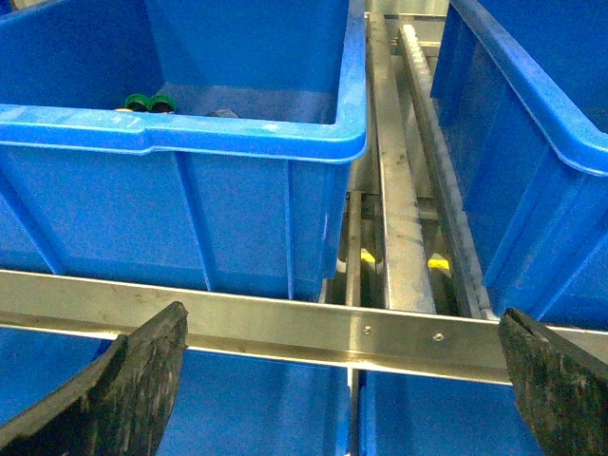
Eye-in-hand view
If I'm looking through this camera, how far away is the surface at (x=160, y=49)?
about 61.7 cm
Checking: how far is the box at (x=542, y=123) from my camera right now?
about 22.5 cm
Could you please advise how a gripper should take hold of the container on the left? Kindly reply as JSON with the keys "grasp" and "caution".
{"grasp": "Pinch the rolled rim at the top edge, with one finger inside and one outside", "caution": "Keep it level while lifting so that nothing inside tips or rolls out"}
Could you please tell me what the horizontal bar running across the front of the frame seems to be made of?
It seems to be made of metal.
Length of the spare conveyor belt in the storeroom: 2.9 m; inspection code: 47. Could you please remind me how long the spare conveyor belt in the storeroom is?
It is 2.9 m long.
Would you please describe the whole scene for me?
Two blue containers sit side by side on a shiny frame, with a gap between them. The left one holds a few small items, including something green and dark. More blue surfaces are visible below the frame, and dark gripper fingers reach in from the lower corners.
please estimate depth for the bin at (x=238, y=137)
about 20.0 cm
